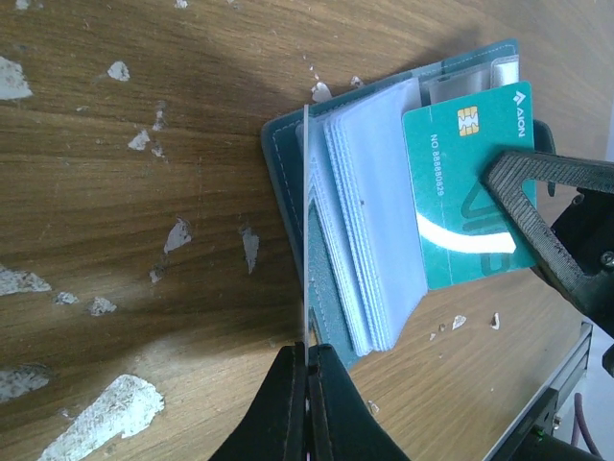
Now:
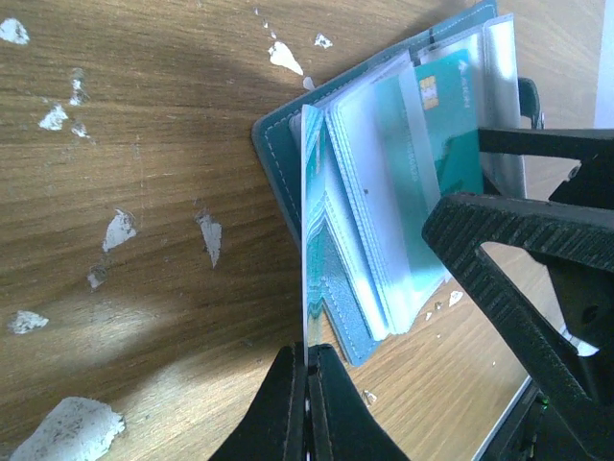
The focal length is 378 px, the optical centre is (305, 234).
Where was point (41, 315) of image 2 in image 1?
[112, 302]
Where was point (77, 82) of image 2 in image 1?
[160, 111]
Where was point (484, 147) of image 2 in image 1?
moved
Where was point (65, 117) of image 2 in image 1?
[148, 140]
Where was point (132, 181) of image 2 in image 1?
[192, 195]
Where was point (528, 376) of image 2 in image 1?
[525, 407]
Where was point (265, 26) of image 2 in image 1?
[310, 69]
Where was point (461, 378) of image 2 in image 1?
[460, 400]
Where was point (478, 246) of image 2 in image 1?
moved
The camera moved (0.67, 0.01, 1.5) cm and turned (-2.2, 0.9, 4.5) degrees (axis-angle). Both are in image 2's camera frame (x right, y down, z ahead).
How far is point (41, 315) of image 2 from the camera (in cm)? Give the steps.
Match in image 1: (112, 302)
Lens distortion: small
Corrected for the turn = (112, 302) rotated by (2.2, -0.9, -4.5) degrees = (111, 303)
Parallax in x = 111 - 41 = 70 px
Pixels from centre = 111 - 305 = -194 px
Depth = (focal length · move right - pixels from centre · move ahead) / parallax = (378 · 0.67 - (-194) · 1.5) / 70 = (253.26 - (-291)) / 70 = 544.26 / 70 = 7.8 cm
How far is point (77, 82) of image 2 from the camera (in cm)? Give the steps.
Match in image 1: (160, 111)
Lens distortion: small
Corrected for the turn = (160, 111) rotated by (2.2, -0.9, -4.5) degrees = (141, 106)
Parallax in x = 141 - 77 = 64 px
Pixels from centre = 141 - 305 = -164 px
Depth = (focal length · move right - pixels from centre · move ahead) / parallax = (378 · 0.67 - (-164) · 1.5) / 64 = (253.26 - (-246)) / 64 = 499.26 / 64 = 7.8 cm
